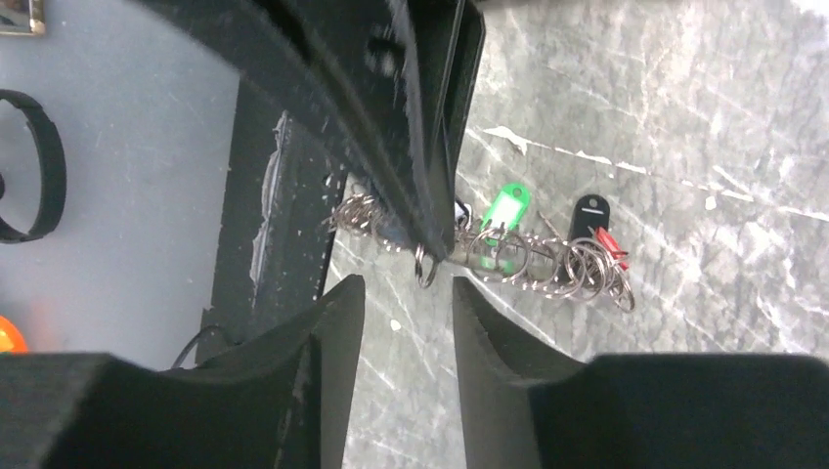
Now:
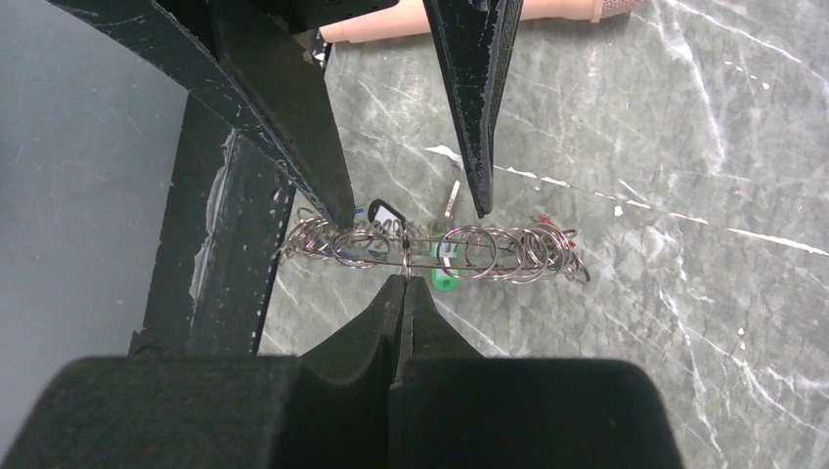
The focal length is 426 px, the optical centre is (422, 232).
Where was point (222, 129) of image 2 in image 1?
[273, 112]
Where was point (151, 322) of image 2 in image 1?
[217, 302]
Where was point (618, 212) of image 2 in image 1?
[710, 205]
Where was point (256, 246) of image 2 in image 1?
[310, 232]
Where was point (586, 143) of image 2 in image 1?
[674, 122]
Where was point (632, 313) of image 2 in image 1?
[721, 321]
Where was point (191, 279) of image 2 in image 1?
[250, 263]
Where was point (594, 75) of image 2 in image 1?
[690, 39]
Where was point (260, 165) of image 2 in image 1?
[311, 149]
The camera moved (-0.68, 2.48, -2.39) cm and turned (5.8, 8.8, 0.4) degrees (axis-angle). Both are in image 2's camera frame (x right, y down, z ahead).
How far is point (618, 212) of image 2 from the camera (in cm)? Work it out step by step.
In image 1: (710, 205)
Lens distortion: small
With the camera's turn undone = (710, 205) rotated by (-5.8, -8.8, -0.4) degrees = (623, 247)
Disparity in y = 247 − 212 = 35 px
Pixels from centre = 247 − 232 = 15 px
Depth = (focal length × move down − pixels from centre × move ahead) ÷ disparity = (426 × 2.48 − 15 × (-2.39)) ÷ 35 = (1056.48 − (-35.85)) ÷ 35 = 1092.33 ÷ 35 = 31.2 cm
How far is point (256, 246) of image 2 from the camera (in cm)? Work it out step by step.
In image 1: (310, 232)
Lens distortion: small
With the camera's turn undone = (310, 232) rotated by (-5.8, -8.8, -0.4) degrees = (236, 278)
Disparity in y = 278 − 246 = 32 px
Pixels from centre = 278 − 232 = 46 px
Depth = (focal length × move down − pixels from centre × move ahead) ÷ disparity = (426 × 2.48 − 46 × (-2.39)) ÷ 32 = (1056.48 − (-109.94)) ÷ 32 = 1166.42 ÷ 32 = 36.5 cm
